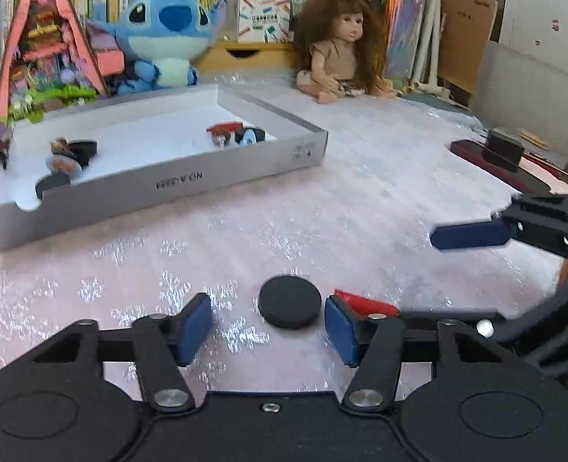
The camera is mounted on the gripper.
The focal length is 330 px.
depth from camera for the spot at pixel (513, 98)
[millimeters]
638mm
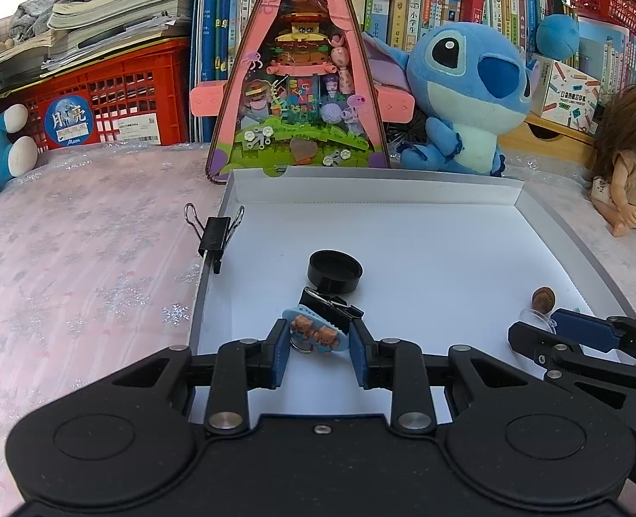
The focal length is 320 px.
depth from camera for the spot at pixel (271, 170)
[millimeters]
268mm
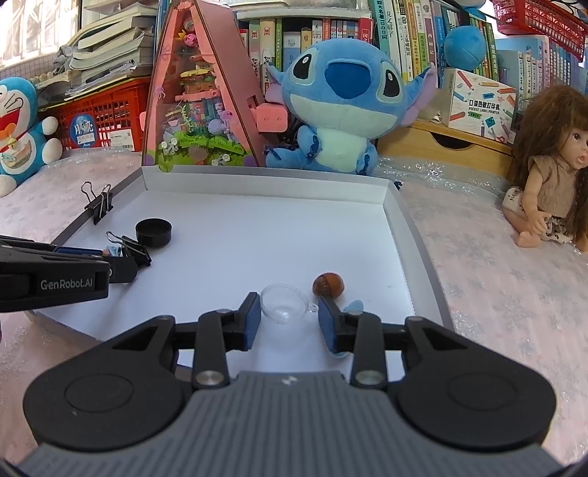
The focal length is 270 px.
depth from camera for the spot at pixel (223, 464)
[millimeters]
32mm
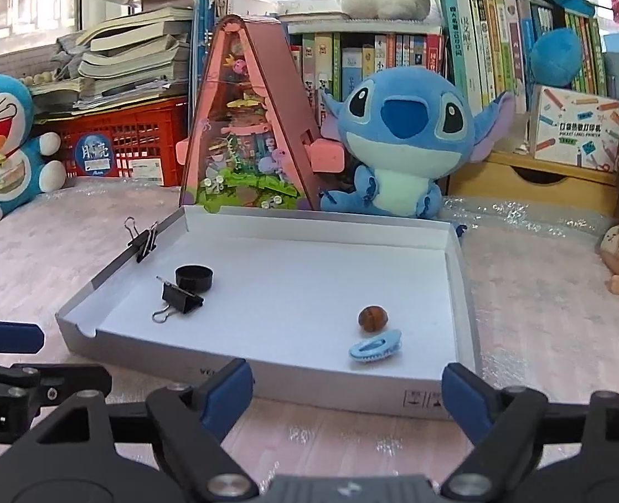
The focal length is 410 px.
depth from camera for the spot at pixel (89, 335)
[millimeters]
267mm
